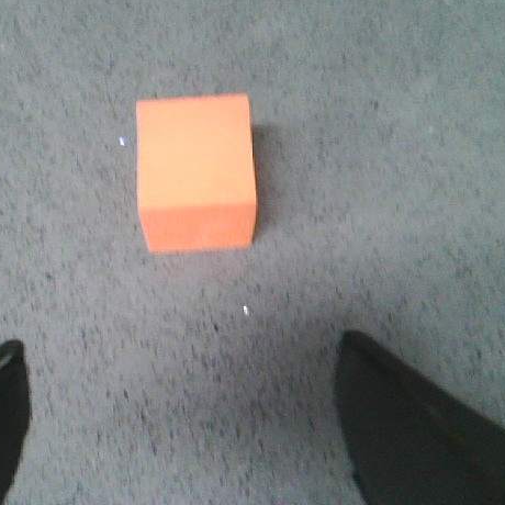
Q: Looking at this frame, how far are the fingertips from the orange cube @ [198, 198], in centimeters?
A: It measures 15.7 centimeters.
